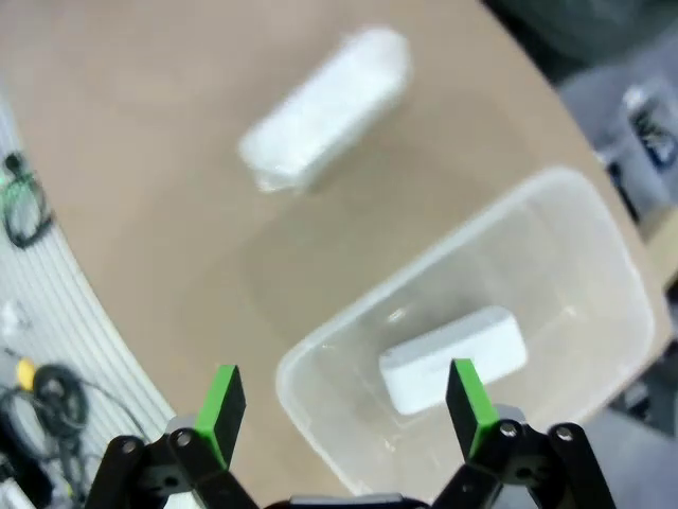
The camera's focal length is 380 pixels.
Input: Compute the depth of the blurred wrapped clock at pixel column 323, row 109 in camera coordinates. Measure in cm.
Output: 31.1 centimetres
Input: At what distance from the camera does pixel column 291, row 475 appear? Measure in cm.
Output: 42.6 centimetres
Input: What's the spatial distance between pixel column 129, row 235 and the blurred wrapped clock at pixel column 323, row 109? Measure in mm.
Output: 278 millimetres
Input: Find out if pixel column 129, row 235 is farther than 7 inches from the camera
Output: Yes
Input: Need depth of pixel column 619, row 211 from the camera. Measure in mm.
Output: 371 millimetres
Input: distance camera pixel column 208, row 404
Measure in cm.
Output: 11.3 centimetres
